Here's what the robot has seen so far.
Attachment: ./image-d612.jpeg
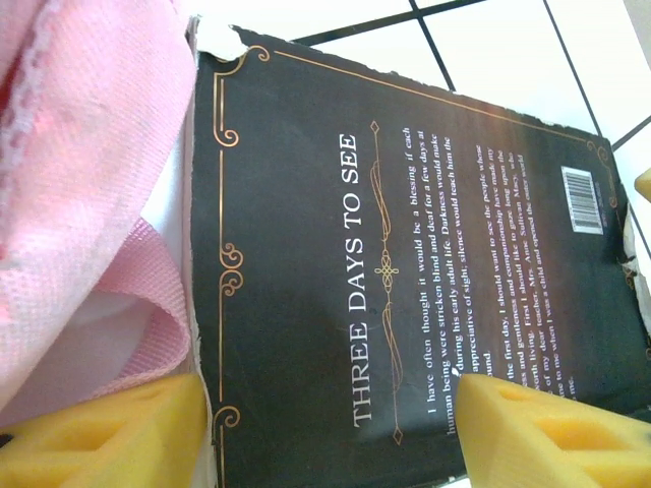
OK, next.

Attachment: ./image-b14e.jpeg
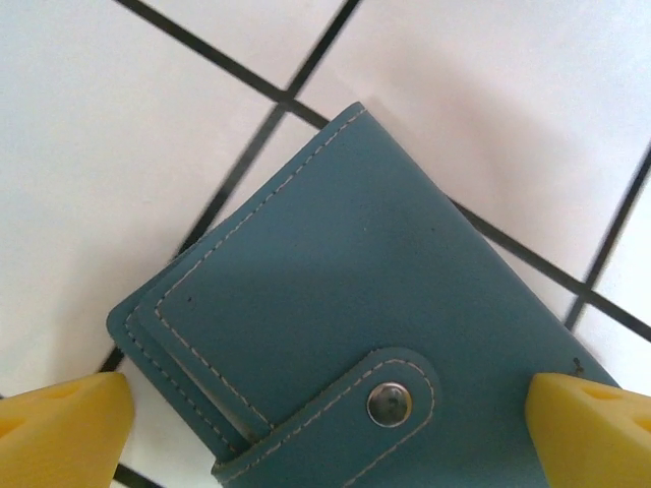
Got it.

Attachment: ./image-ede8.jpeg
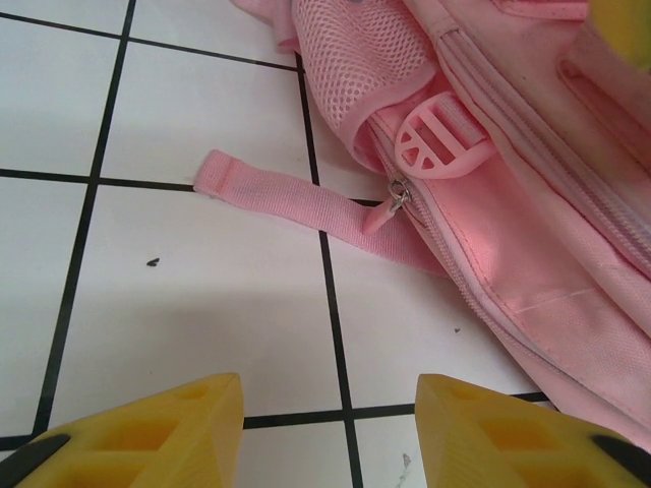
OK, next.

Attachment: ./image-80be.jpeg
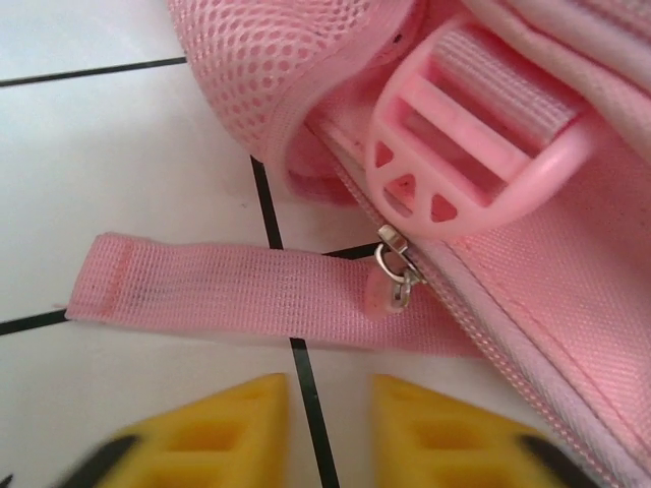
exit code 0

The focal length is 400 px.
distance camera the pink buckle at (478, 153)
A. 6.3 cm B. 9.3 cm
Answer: A. 6.3 cm
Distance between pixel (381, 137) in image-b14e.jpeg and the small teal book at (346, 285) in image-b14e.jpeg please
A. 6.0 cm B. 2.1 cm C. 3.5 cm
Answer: C. 3.5 cm
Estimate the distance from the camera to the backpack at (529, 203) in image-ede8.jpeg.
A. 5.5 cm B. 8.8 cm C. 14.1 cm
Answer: C. 14.1 cm
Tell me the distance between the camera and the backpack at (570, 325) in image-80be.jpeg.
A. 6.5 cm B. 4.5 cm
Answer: A. 6.5 cm
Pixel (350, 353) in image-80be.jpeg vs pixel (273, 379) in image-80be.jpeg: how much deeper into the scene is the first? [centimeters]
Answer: 2.1 cm
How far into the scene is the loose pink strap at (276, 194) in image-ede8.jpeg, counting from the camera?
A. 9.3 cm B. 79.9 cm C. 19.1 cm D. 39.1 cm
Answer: C. 19.1 cm
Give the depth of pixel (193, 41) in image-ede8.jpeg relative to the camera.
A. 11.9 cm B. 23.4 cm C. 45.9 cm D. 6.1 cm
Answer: B. 23.4 cm
